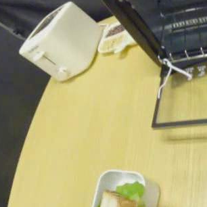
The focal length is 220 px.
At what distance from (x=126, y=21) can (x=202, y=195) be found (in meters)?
0.283

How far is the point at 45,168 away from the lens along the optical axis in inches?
16.68

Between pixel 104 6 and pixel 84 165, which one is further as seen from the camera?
pixel 104 6

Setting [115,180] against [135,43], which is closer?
[115,180]

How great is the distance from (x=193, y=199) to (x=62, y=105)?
1.266ft

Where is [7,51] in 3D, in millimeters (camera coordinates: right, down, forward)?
(-426, -287, 872)

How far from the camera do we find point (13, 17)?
79.2cm

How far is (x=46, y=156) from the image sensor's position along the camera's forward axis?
1.468 ft

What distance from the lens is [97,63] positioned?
0.528m

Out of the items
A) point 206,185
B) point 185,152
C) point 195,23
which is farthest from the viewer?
point 195,23

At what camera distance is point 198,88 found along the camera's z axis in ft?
1.010

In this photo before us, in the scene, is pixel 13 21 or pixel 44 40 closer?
pixel 44 40

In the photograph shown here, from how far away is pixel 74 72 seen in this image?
52.5 centimetres

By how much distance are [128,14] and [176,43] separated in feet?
0.361

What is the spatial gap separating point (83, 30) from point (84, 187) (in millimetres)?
416

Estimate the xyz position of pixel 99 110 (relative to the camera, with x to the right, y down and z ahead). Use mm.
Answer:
(-7, 15, 420)

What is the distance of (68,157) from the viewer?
0.400 m

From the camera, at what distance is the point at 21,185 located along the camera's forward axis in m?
0.449

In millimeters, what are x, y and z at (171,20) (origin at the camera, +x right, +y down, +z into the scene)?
(117, -191, 374)

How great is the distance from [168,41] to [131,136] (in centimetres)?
19.9

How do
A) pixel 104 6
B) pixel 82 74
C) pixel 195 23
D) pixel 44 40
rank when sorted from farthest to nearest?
pixel 104 6
pixel 82 74
pixel 44 40
pixel 195 23

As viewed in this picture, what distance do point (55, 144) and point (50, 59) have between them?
0.720 ft

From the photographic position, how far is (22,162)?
0.501m
